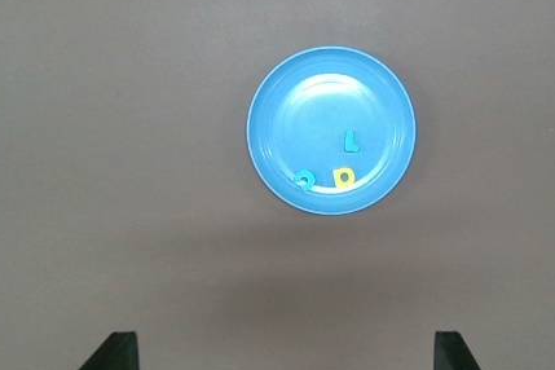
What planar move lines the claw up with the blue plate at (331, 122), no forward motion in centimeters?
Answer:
2.4 centimetres to the right, 6.0 centimetres up
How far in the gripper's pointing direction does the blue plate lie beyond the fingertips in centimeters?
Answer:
44.4 centimetres
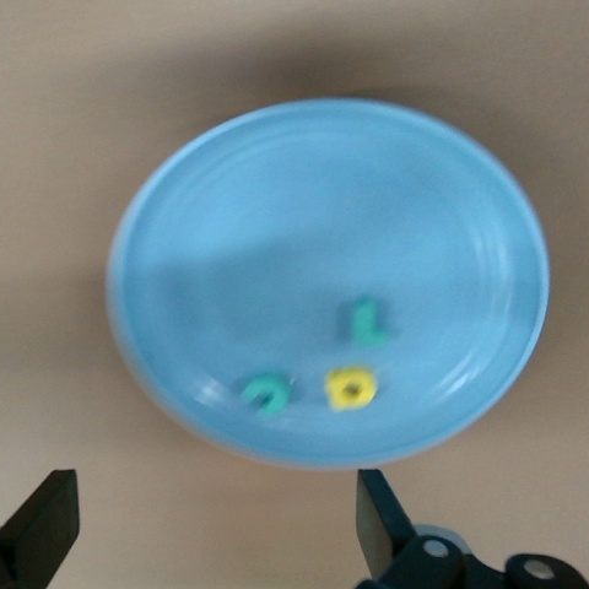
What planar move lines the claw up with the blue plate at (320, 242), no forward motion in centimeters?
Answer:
4.3 centimetres to the right, 8.4 centimetres up
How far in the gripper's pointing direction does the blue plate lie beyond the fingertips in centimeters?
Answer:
6.3 centimetres
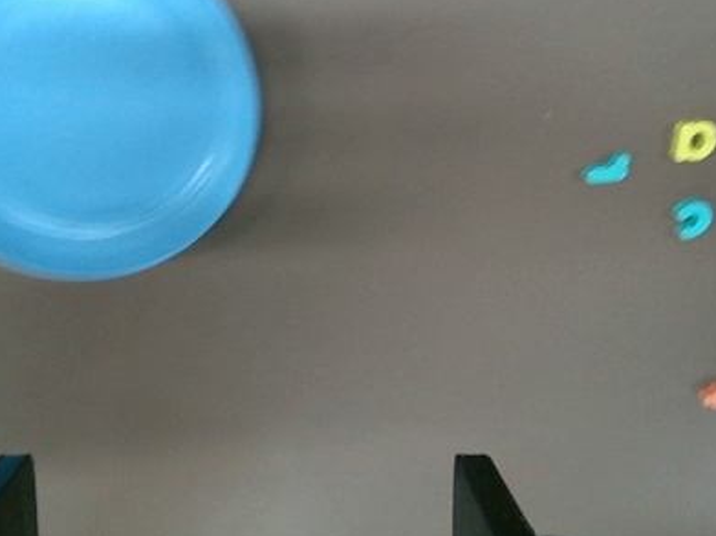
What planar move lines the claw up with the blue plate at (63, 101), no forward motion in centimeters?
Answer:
11.5 centimetres to the left, 9.7 centimetres up
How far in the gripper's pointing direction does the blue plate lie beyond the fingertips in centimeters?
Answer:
23.2 centimetres
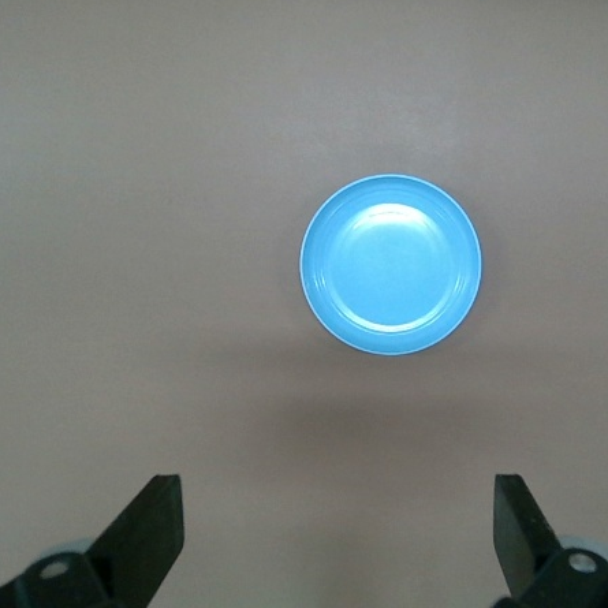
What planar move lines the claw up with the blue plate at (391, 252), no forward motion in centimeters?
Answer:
3.0 centimetres to the right, 6.2 centimetres up
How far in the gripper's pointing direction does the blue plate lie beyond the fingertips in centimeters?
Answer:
43.3 centimetres
